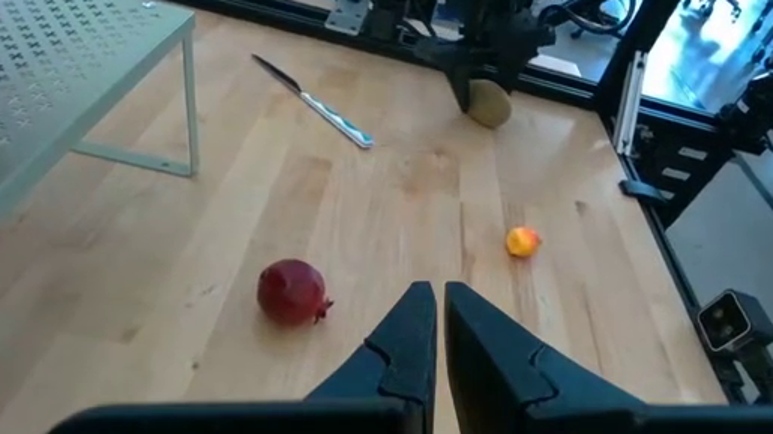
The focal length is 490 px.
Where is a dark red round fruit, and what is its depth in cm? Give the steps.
Pixel: (291, 293)
Edge pixels: (261, 305), (323, 281)
Size in the image = √((323 − 261)² + (305 − 281)²) = 66 px
Real size ≈ 4.6 cm
Distance = focal length × real size / size in the image = 490 × 4.6 / 66 = 34.2 cm
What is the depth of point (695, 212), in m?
2.270
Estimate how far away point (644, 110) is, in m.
0.774
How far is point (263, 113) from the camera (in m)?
0.556
